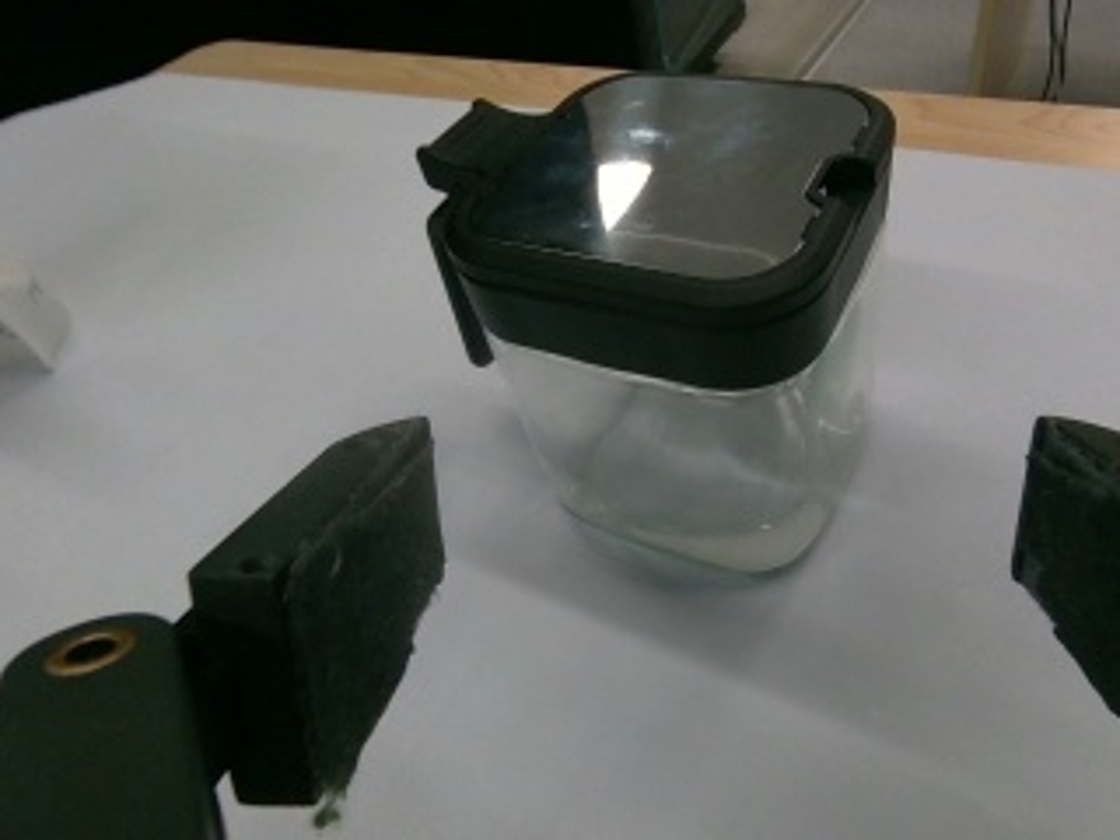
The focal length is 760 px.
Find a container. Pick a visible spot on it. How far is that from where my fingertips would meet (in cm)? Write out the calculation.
Where the fingertips would meet: pixel (727, 463), depth ≈ 11.2 cm
Container: pixel (656, 225), depth ≈ 13.1 cm
Ahead = object depth - fingertip depth = 13.1 - 11.2 = 1.9 cm
Right of the fingertips ≈ -1.1 cm
Down from the fingertips ≈ -4.0 cm
Distance = √(ahead² + right² + down²) = √(1.9² + (-1.1)² + (-4.0)²) = 4.6 cm
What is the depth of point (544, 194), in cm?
14.2
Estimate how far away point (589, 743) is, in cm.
16.0
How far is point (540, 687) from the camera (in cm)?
16.9
